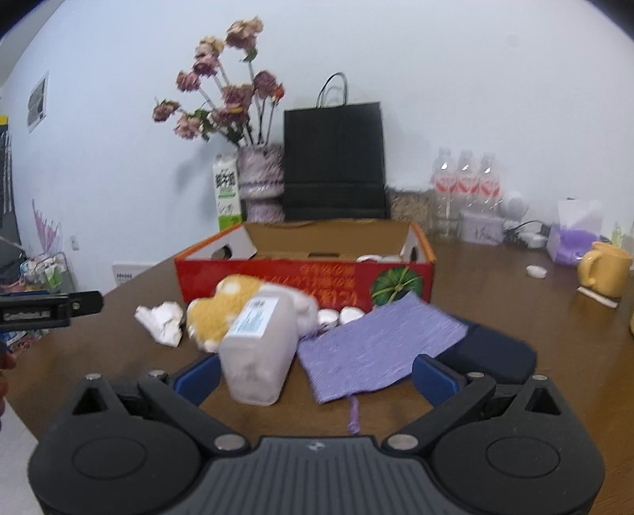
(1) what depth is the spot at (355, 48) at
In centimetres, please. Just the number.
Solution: 61.6
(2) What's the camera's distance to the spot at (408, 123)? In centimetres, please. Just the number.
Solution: 67.4
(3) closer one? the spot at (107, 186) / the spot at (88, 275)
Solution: spot at (107, 186)
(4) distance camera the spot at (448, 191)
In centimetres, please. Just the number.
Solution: 65.5
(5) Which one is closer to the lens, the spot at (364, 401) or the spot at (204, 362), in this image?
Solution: spot at (204, 362)
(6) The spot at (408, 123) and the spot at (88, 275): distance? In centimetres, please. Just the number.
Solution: 172.0
